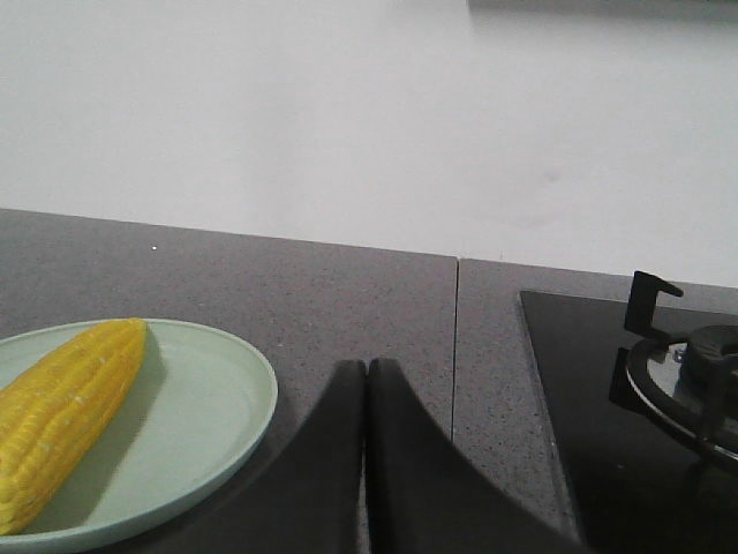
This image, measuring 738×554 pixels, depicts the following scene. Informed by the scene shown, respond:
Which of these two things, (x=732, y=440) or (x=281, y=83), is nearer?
(x=732, y=440)

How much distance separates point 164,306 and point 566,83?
45.2 centimetres

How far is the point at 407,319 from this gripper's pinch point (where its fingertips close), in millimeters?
377

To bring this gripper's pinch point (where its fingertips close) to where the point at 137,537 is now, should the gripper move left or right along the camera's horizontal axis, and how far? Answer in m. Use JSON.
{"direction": "left", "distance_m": 0.099}

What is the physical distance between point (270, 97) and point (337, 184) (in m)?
0.122

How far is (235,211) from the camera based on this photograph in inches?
27.43

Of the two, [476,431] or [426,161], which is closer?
[476,431]

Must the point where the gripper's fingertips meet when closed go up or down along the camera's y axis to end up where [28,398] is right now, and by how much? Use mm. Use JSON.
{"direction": "down", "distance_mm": 33}

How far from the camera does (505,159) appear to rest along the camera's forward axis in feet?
2.060

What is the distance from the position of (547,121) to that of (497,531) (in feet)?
1.968

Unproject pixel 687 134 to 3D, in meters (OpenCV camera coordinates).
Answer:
(0.328, -0.127, 0.591)

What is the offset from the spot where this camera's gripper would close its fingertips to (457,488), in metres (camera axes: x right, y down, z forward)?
(0.011, -0.001, -0.049)

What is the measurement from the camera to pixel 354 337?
0.455 m

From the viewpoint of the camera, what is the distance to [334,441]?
84 mm

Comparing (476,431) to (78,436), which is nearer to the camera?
(78,436)

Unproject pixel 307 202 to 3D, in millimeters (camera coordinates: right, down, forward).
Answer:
(-73, -67, 679)

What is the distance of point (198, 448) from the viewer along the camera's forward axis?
0.302m

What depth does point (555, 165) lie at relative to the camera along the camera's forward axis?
622 millimetres

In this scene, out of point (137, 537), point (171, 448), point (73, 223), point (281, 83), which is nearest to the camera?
point (137, 537)

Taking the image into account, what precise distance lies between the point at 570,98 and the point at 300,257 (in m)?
0.331

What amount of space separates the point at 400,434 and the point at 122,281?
50.7cm

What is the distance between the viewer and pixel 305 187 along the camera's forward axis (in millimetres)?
673

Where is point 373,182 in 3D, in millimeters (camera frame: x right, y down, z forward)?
(5, -87, 659)

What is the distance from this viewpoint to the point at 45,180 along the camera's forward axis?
72.2 centimetres

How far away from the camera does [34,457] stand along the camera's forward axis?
23.5 centimetres

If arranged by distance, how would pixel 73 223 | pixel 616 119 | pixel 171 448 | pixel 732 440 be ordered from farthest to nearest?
pixel 73 223 > pixel 616 119 > pixel 732 440 > pixel 171 448

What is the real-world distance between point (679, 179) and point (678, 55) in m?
0.125
